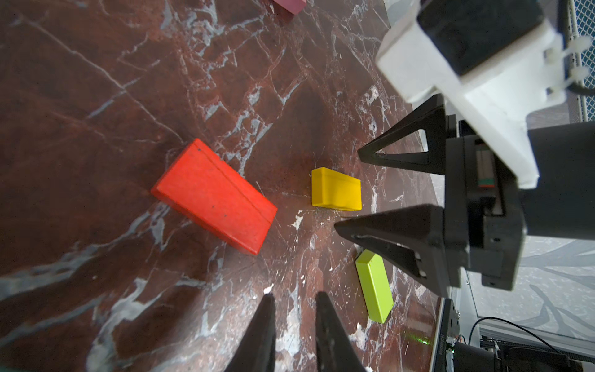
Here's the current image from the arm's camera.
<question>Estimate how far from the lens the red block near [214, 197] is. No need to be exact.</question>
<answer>Approximately 4 in</answer>
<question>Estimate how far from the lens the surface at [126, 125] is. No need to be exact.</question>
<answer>Approximately 4 in</answer>
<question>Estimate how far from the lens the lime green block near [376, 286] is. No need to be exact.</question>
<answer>Approximately 8 in</answer>
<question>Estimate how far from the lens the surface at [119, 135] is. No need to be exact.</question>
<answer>Approximately 4 in</answer>
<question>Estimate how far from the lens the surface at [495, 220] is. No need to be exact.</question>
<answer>Approximately 4 in</answer>
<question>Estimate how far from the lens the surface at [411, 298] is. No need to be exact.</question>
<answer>Approximately 12 in</answer>
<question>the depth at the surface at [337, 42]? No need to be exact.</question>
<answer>Approximately 10 in</answer>
